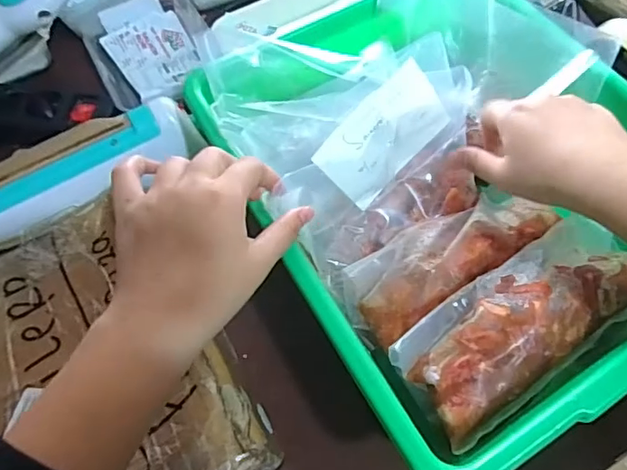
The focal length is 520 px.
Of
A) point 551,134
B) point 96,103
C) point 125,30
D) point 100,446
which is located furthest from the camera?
point 125,30

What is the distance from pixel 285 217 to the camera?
1.147 feet

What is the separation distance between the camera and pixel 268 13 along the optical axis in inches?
22.77

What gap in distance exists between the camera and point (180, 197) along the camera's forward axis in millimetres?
312

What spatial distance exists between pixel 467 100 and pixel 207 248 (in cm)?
25.8

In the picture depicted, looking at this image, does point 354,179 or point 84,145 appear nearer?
point 354,179

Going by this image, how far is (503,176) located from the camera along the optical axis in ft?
1.105

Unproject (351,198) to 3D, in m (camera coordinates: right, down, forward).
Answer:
(0.032, -0.029, 0.409)

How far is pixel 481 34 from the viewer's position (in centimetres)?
44.7

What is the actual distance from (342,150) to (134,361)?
0.669 ft

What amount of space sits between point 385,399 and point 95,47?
1.740 ft

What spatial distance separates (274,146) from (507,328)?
22.6 cm

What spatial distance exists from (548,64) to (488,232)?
0.154 metres

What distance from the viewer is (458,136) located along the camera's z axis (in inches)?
17.08

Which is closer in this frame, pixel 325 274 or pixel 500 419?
pixel 500 419

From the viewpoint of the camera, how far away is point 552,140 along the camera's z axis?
301 millimetres

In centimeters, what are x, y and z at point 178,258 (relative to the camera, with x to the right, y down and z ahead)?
(-7.0, 1.2, 28.9)

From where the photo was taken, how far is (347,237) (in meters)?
0.420

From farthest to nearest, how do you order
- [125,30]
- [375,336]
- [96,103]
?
[125,30] > [96,103] > [375,336]

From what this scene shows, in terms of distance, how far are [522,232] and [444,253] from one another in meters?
0.068

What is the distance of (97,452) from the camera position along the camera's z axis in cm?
26.2

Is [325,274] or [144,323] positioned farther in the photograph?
[325,274]

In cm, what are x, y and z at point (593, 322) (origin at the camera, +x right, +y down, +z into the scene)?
(19.2, 6.0, 33.2)
